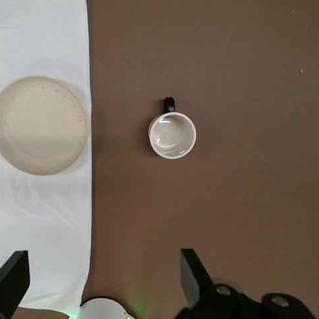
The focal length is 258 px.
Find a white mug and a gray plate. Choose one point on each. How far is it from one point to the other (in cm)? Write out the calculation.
White mug: pixel (172, 134), depth ~ 60.7 cm
Gray plate: pixel (39, 124), depth ~ 60.3 cm
Offset across the image ~ 31.2 cm
Depth offset = 60.7 - 60.3 = 0.4 cm
Total distance = sqrt(offset across the image**2 + depth offset**2) = sqrt(31.2**2 + 0.4**2) = 31.2 cm
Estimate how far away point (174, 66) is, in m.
0.581
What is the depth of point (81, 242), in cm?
67.0
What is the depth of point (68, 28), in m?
0.561
